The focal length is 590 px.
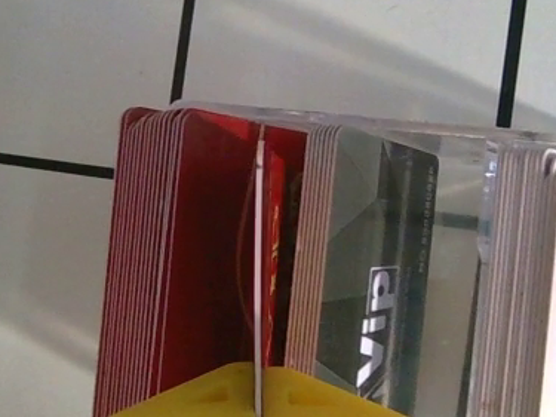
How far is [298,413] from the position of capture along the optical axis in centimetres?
7.7

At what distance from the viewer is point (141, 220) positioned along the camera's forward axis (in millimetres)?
109

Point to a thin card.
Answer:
(257,257)

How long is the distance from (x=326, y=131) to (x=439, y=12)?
0.263 ft

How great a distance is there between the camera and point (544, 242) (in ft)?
0.385

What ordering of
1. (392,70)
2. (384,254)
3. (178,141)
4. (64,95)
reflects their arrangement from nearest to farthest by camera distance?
(178,141) → (384,254) → (392,70) → (64,95)

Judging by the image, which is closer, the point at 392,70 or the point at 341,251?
the point at 341,251

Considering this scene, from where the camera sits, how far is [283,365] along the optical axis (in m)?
0.114

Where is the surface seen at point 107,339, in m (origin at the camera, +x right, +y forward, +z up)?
(-0.033, 0.111, -0.025)

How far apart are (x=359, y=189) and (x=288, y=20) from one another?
0.083 metres

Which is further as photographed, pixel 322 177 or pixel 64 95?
pixel 64 95

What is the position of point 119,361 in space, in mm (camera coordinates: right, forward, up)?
(-30, 111, -29)

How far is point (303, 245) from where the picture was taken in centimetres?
11.4

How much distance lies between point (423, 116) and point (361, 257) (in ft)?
0.222

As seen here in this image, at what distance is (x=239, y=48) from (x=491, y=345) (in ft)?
0.380

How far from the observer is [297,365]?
11.4cm

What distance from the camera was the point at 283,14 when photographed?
0.182 m

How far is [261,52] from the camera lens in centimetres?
18.3
